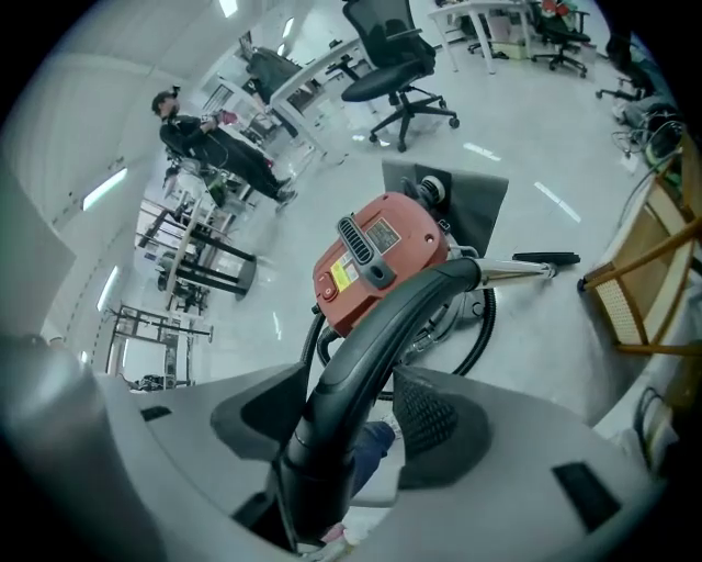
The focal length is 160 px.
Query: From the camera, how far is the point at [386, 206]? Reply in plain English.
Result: Seen from the camera, the point at [386, 206] lies at a depth of 0.3 m.
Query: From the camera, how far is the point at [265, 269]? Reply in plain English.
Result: Seen from the camera, the point at [265, 269] lies at a depth of 1.5 m.
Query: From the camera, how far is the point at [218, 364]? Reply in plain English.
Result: Seen from the camera, the point at [218, 364] lies at a depth of 1.8 m.
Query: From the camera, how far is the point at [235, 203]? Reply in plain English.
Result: Seen from the camera, the point at [235, 203] lies at a depth of 2.4 m.
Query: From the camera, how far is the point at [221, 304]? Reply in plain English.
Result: Seen from the camera, the point at [221, 304] lies at a depth of 2.3 m.
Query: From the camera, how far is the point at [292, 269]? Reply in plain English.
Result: Seen from the camera, the point at [292, 269] lies at a depth of 1.2 m.
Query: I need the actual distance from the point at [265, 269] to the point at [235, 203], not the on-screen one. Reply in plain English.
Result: Measured in 3D, the distance from the point at [265, 269] to the point at [235, 203] is 1.9 m.
